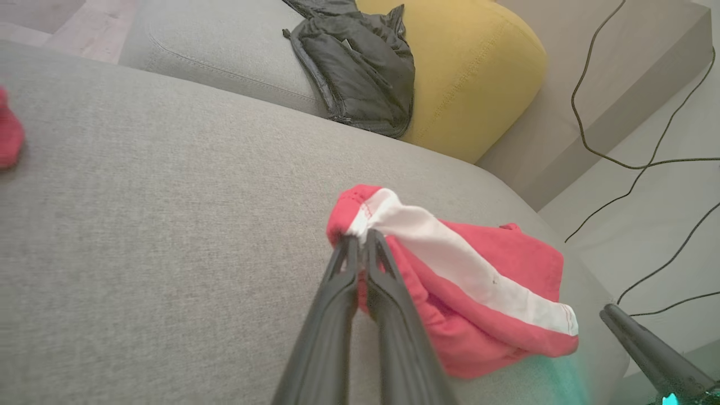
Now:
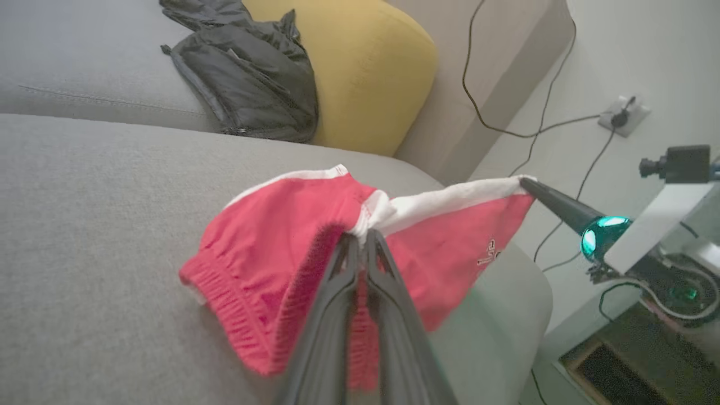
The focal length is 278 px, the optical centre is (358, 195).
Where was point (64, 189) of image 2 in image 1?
[232, 155]
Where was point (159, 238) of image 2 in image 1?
[306, 212]
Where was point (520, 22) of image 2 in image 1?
[651, 42]
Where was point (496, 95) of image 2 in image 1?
[607, 117]
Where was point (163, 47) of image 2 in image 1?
[284, 31]
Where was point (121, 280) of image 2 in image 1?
[283, 245]
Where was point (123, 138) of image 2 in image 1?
[266, 114]
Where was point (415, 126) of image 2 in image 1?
[506, 137]
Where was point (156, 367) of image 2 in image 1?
hidden
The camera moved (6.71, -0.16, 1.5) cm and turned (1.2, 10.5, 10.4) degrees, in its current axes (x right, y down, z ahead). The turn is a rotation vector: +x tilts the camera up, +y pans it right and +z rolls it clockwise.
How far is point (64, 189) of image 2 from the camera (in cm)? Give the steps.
In image 1: (232, 155)
Lens distortion: too large to triangulate
Depth by eye ≈ 19.6 cm
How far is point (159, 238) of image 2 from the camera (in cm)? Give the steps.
In image 1: (306, 212)
Lens distortion: small
Without the rotation = (306, 212) rotated by (-1.2, -10.5, -10.4) degrees = (256, 233)
Disparity in x = 256 - 159 = 97 px
Pixels from centre = 256 - 358 = -102 px
Depth = (focal length · move right - pixels from centre · move ahead) / disparity = (278 · 6.71 - (-102) · 1.5) / 97 = (1865.38 - (-153)) / 97 = 2018.38 / 97 = 20.8 cm
